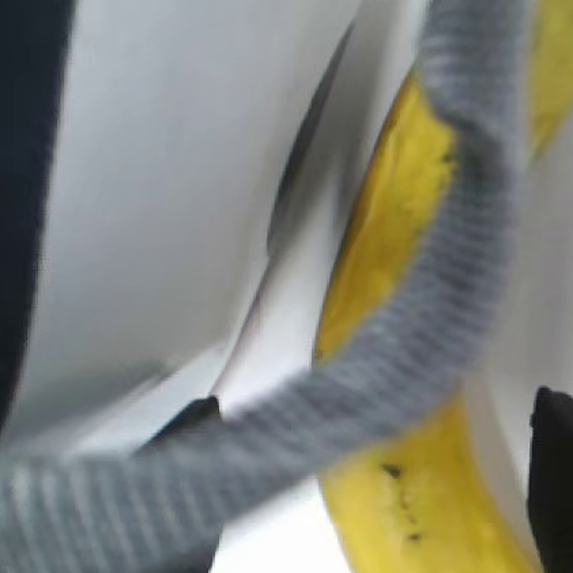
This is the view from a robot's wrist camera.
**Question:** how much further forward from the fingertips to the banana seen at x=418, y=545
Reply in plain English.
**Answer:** That'd be 13mm.

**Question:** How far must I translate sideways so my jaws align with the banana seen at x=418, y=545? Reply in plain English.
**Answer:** Looks like 10mm right.

